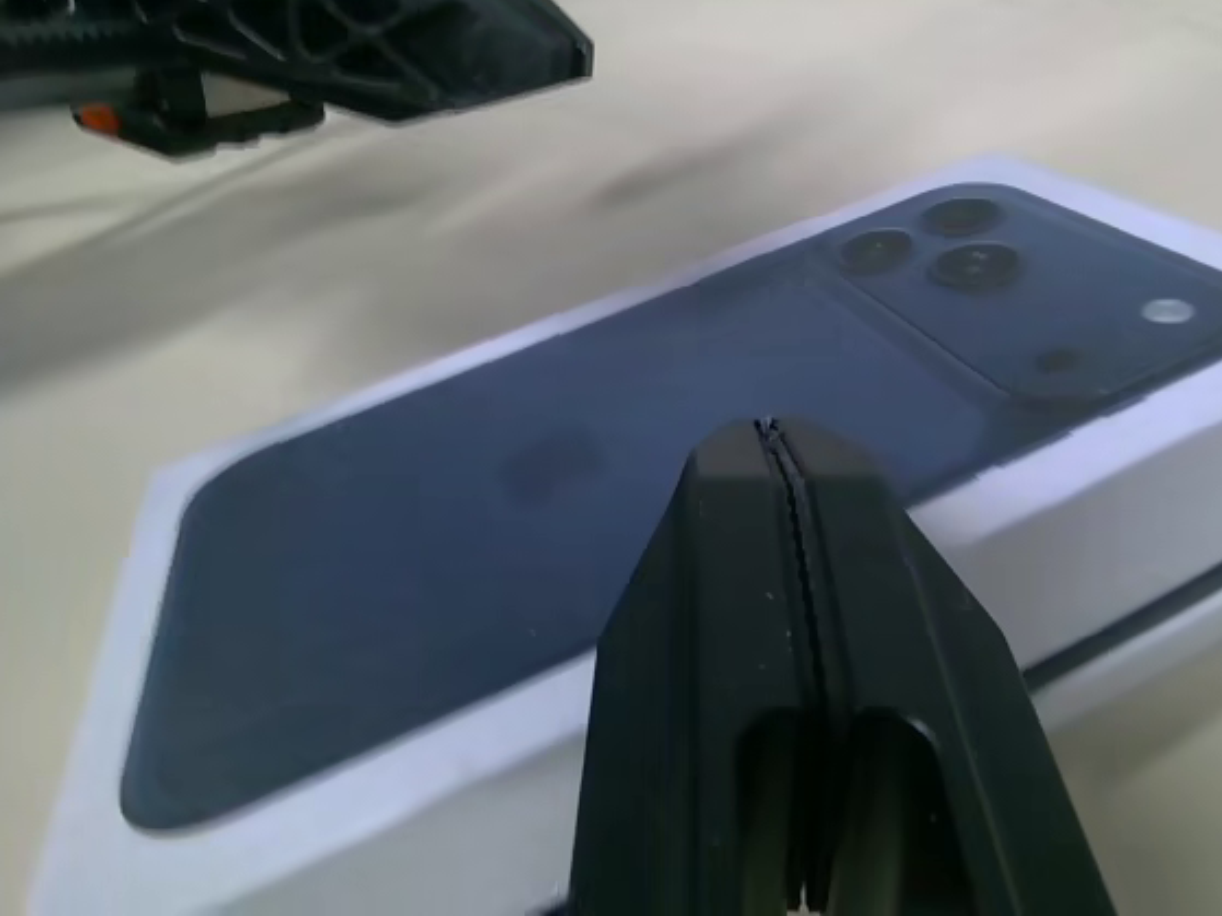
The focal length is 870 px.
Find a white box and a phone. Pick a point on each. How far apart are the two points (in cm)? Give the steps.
White box: at (1153, 532), depth ~ 10.0 cm
Phone: at (289, 652), depth ~ 9.8 cm
Gap in the image plane ~ 10.1 cm
Depth gap = 10.0 - 9.8 = 0.2 cm
Distance = sqrt(gap in the image plane**2 + depth gap**2) = sqrt(10.1**2 + 0.2**2) = 10.1 cm
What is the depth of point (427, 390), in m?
0.142
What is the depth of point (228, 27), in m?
0.140
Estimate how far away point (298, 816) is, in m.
0.081
